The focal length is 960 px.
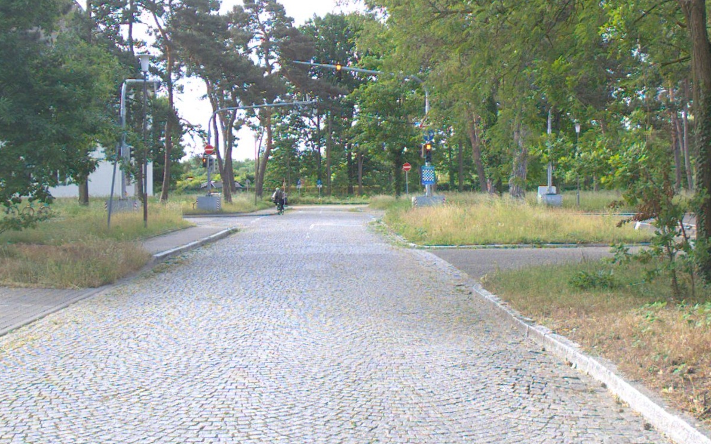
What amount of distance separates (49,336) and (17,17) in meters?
9.92

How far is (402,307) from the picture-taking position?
499 inches

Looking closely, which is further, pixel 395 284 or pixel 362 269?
pixel 362 269

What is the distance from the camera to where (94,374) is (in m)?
8.17

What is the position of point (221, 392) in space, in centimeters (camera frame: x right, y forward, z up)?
(-102, 740, -124)

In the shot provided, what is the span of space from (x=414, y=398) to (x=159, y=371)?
234 centimetres

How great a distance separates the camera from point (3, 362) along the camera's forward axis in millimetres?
9150

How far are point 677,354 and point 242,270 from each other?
37.7ft

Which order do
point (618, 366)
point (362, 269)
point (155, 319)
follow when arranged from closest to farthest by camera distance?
point (618, 366) → point (155, 319) → point (362, 269)

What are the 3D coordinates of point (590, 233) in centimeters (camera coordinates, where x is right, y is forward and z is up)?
(658, 2704, -28)

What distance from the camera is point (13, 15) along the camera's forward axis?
724 inches

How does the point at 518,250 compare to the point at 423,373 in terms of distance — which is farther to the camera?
the point at 518,250

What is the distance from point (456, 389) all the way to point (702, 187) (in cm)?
712

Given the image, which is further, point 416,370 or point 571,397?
point 416,370

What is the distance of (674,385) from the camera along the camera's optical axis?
695cm

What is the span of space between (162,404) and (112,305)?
22.3 ft

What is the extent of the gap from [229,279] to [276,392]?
30.9 ft

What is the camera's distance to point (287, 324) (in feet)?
35.8

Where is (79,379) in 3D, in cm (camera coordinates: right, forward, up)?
(-228, 800, -124)

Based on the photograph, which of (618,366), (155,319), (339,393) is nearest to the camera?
(339,393)

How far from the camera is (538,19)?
16351mm

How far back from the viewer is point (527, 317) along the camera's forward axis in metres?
11.3

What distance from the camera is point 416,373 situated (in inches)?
320
